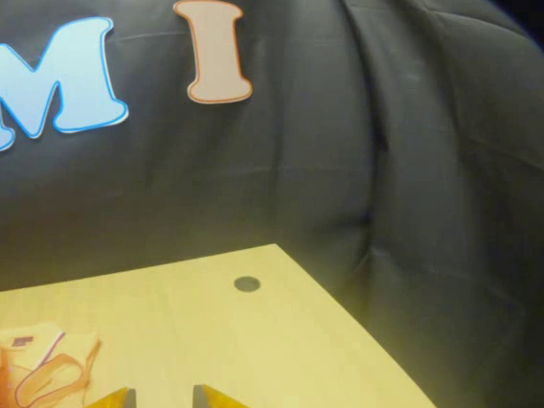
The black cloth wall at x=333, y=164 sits 30 inches from the camera.
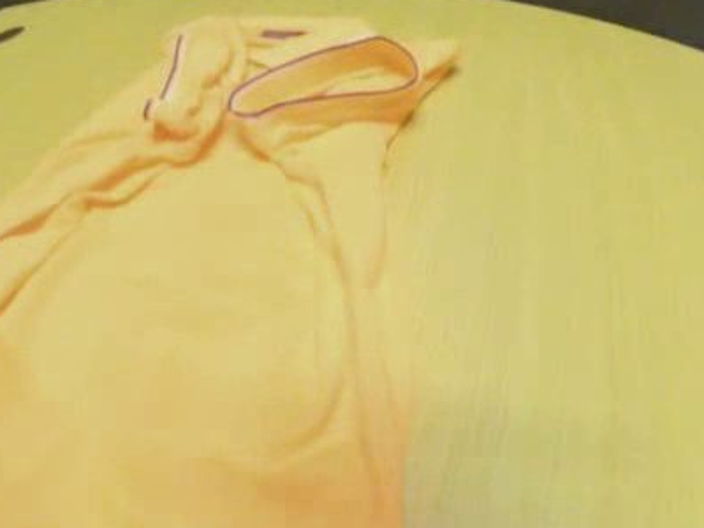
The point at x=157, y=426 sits 8 inches from the camera.
